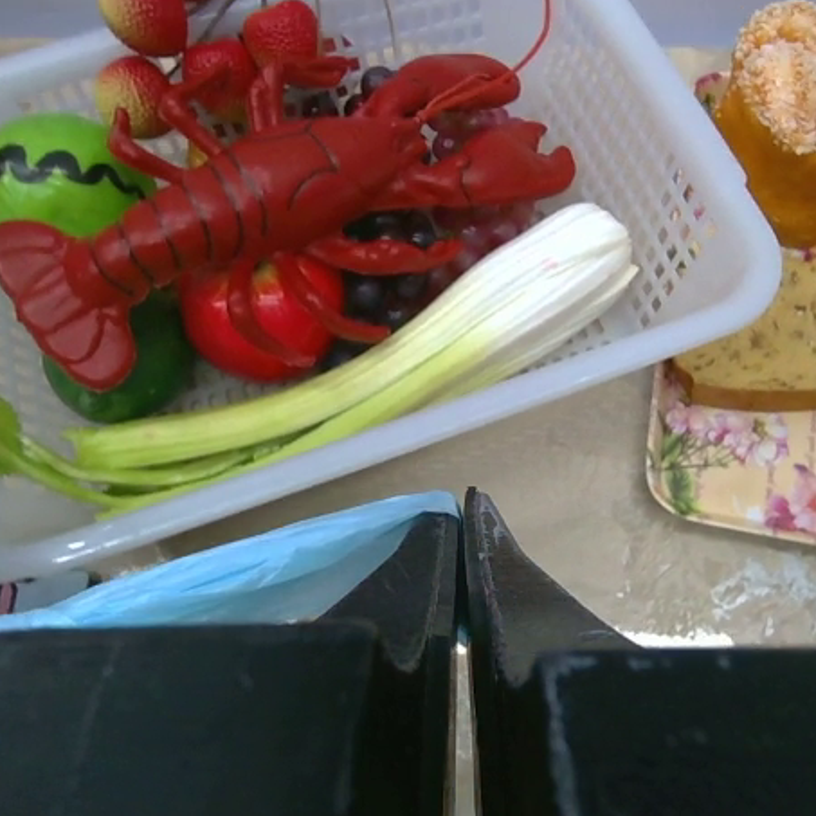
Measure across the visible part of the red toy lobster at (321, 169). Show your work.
Physical size ≈ 26.8 cm
Opposite edges: (4, 288), (514, 98)
Size in pixels = √((514 − 4)² + (288 − 98)²) = 544 px
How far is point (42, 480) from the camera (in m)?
0.294
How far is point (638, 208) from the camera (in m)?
0.354
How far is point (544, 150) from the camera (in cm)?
41.2
